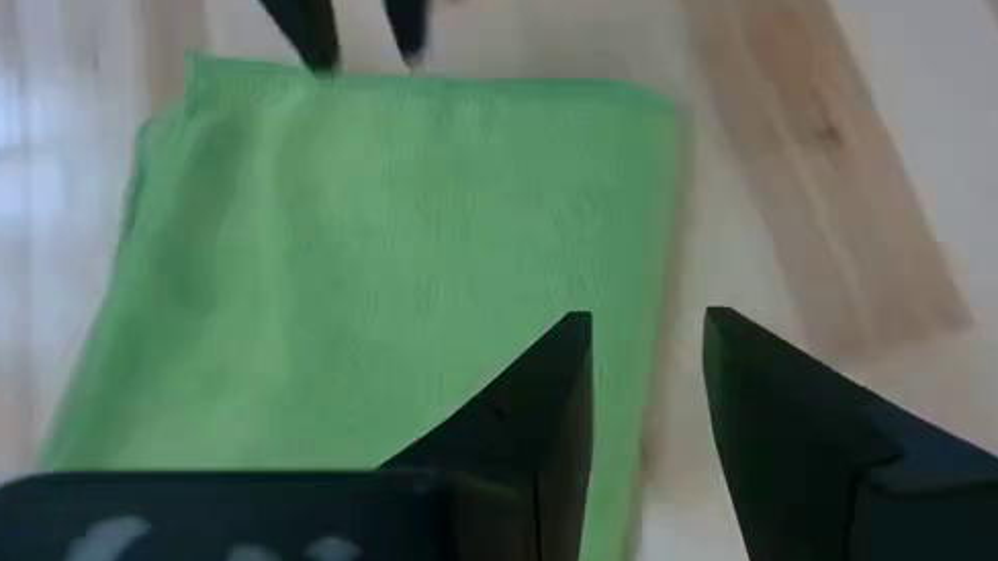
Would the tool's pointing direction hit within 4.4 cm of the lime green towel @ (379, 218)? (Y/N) N
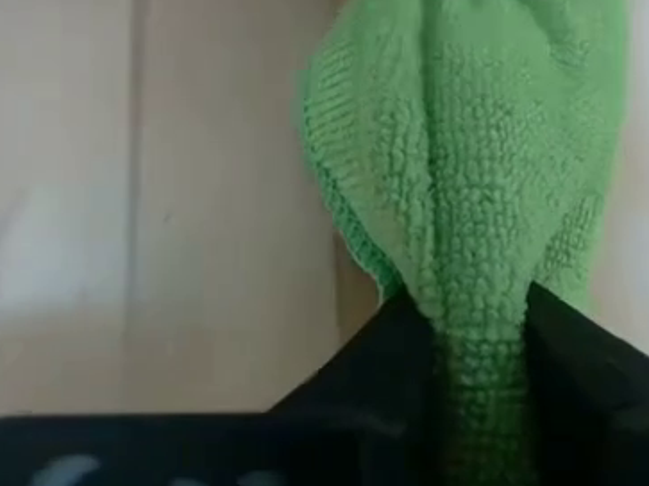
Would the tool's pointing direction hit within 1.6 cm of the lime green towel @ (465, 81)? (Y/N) N
